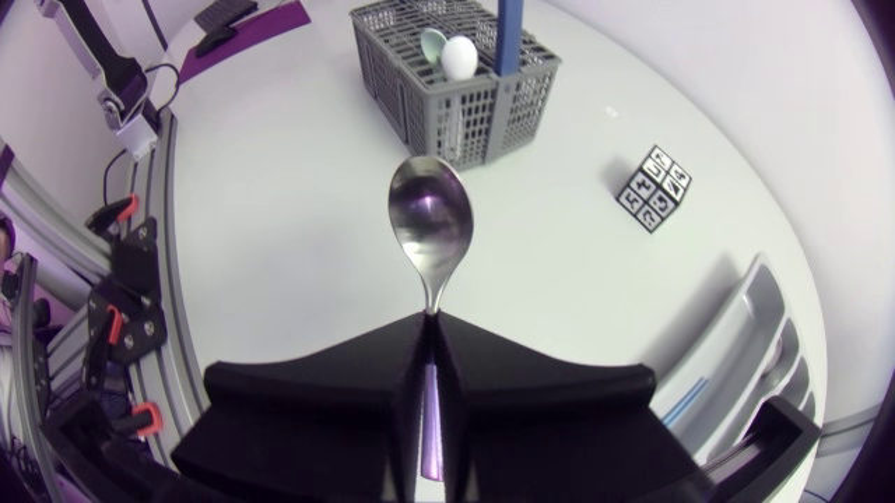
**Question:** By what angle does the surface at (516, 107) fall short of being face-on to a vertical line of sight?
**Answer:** 88 deg

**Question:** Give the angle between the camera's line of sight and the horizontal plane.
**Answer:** 65 deg

